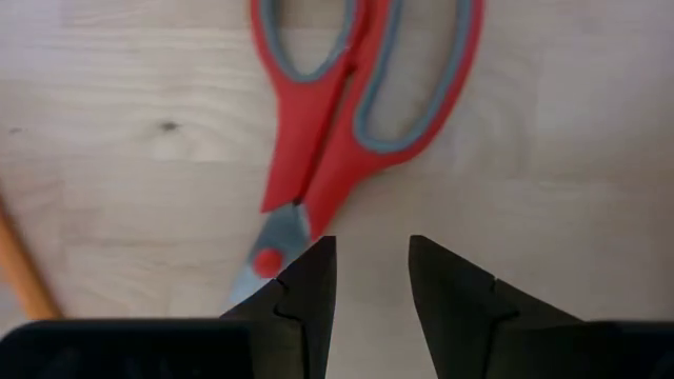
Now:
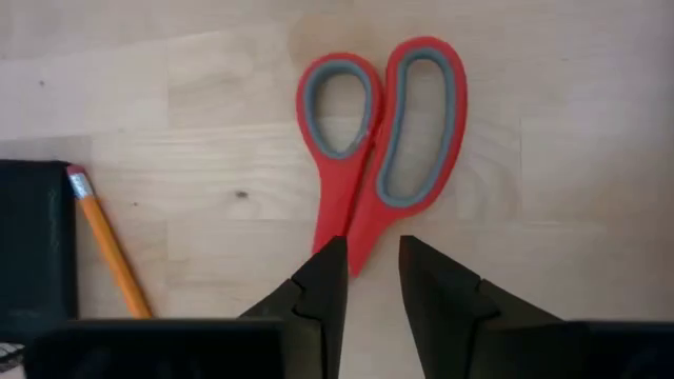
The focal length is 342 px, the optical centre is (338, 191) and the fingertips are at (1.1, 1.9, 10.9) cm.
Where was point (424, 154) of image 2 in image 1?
[416, 86]
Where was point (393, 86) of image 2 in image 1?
out of view
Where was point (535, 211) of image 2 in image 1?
[545, 165]
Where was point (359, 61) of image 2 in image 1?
out of view
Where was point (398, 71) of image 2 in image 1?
out of view
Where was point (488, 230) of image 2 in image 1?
[487, 184]
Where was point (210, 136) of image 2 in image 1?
[125, 42]
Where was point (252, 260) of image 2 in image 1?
[182, 213]
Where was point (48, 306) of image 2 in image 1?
out of view
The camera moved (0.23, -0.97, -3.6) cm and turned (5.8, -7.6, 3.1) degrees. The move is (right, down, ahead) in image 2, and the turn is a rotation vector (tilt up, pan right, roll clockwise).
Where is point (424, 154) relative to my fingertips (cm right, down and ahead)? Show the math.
Same point in image 1: (416, 86)
Lens distortion: small
With the camera's turn undone = (416, 86) rotated by (-5.8, 7.6, -3.1) degrees = (458, 114)
Shift in y = 114 - 154 = -40 px
Pixels from centre = 114 - 191 = -77 px
Depth = (focal length * move down - pixels from centre * move ahead) / shift = (342 * (-0.97) - (-77) * (-3.6)) / (-40) = (-331.74 - 277.2) / (-40) = -608.94 / (-40) = 15.2 cm
Right of the camera = (x - centre x) * depth / focal length = (424 - 338) * 15.2 / 342 = 3.8 cm
Down from the camera = (y - centre y) * depth / focal length = (154 - 191) * 15.2 / 342 = -1.6 cm
From the fingertips = (right, down, depth) - fingertips = (3.8, -1.6, 15.2) - (1.1, 1.9, 10.9) = (2.7, -3.5, 4.3) cm
Between the fingers? no
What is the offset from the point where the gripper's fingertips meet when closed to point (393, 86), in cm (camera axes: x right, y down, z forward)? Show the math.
Same point in image 1: out of view, so can't triangulate
Depth: about 14.1 cm
Right of the camera = (x - centre x) * depth / focal length = (393 - 338) * 14.1 / 342 = 2.3 cm
Down from the camera = (y - centre y) * depth / focal length = (86 - 191) * 14.1 / 342 = -4.3 cm
From the fingertips = (right, down, depth) - fingertips = (2.3, -4.3, 14.1) - (1.1, 1.9, 10.9) = (1.2, -6.2, 3.2) cm
Between the fingers? no
